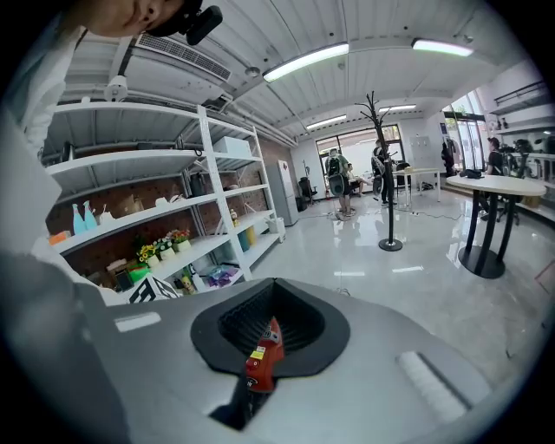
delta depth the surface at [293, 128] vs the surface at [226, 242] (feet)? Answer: 7.7ft.
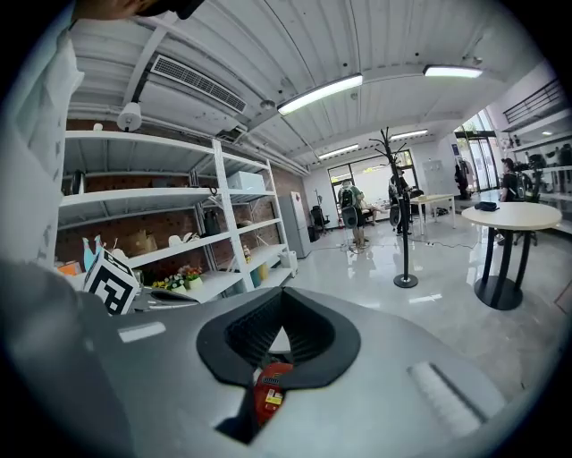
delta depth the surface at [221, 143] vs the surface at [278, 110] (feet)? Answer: 1.5ft.
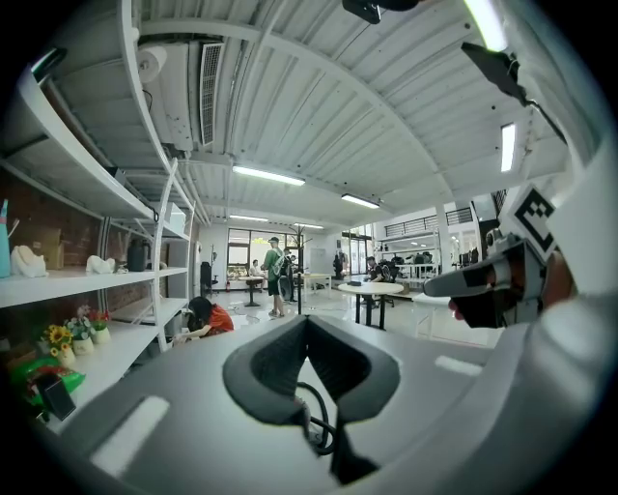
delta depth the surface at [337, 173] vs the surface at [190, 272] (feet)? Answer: 1.5ft.
